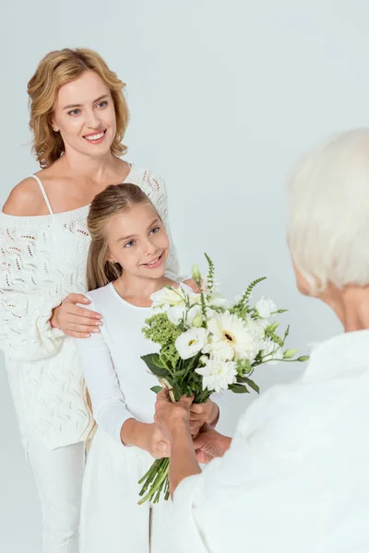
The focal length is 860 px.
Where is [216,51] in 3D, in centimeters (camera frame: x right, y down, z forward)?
(18, -125, 479)

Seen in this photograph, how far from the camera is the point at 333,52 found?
4.83 metres

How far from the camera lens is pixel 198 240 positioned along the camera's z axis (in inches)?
181

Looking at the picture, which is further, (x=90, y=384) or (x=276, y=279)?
(x=276, y=279)

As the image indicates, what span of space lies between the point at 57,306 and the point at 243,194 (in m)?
2.25

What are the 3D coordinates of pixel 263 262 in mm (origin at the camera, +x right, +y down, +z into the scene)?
(414, -75, 4535)

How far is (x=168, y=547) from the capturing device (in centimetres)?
232

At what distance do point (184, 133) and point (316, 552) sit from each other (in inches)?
138

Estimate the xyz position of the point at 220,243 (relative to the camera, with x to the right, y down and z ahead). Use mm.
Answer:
(187, -172, 4543)

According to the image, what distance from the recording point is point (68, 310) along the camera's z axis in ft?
8.16

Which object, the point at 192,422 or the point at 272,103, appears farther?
the point at 272,103

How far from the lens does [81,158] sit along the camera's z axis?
2748mm

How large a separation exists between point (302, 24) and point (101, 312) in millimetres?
2893

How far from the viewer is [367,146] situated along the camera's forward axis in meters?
1.57

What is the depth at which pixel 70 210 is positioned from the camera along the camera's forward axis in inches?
106

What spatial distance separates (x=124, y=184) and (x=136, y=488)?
88 centimetres

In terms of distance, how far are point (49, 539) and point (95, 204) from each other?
113 cm

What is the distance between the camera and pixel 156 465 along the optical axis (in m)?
2.27

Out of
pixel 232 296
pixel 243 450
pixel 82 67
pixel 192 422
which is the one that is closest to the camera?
pixel 243 450

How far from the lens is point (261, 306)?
207cm

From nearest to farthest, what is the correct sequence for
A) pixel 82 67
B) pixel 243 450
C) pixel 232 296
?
pixel 243 450, pixel 82 67, pixel 232 296

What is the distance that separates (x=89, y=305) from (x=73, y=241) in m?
0.26

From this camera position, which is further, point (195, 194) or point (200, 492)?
point (195, 194)
